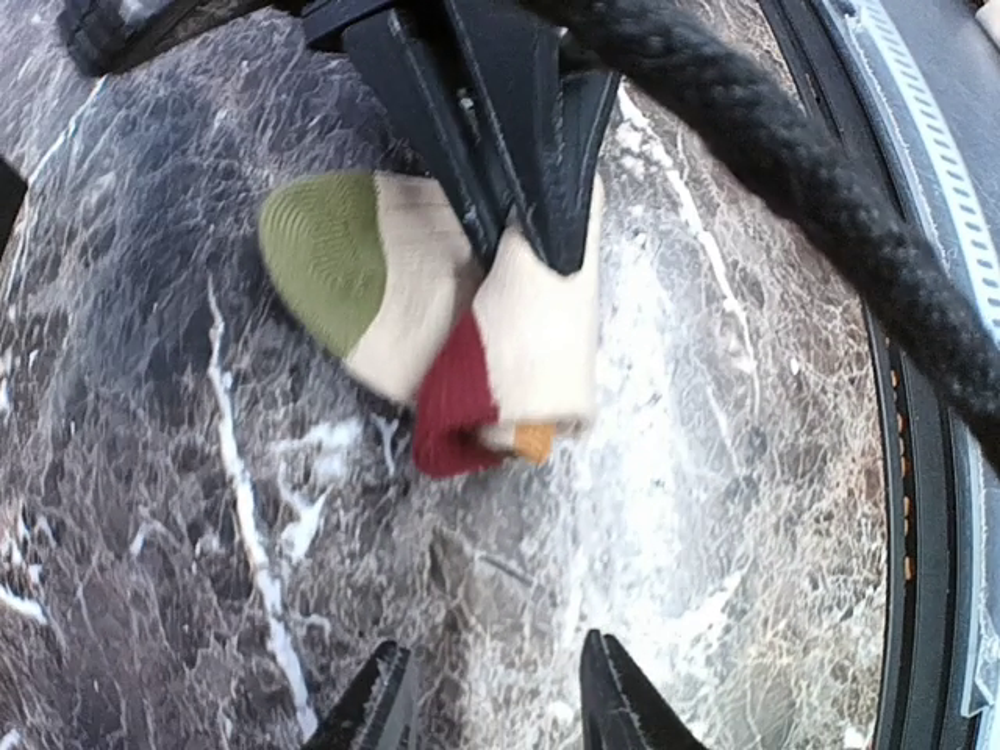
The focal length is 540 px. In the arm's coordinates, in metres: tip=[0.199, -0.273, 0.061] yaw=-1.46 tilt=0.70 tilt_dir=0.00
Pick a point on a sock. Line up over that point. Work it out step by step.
Sock: at (369, 261)
Going straight down, the gripper lands at: (481, 618)
Error right in the picture ≈ -0.033 m
Error up in the picture ≈ 0.103 m
Picture right, in the arm's axes = (cos(yaw), sin(yaw)) = (cos(-1.46), sin(-1.46)) = (0.111, -0.994)
Picture up, in the arm's axes = (-sin(yaw), cos(yaw)) = (0.994, 0.111)
Move = error right * picture right + error up * picture up = -0.033 * (0.111, -0.994) + 0.103 * (0.994, 0.111) = (0.099, 0.044) m
Goal = tip + move = (0.199, -0.273) + (0.099, 0.044) = (0.298, -0.229) m
Distance to move = sqrt(0.099^2 + 0.044^2) = 0.108 m
Already lined up (within 0.02 m)? 0.108 >= 0.02, so no
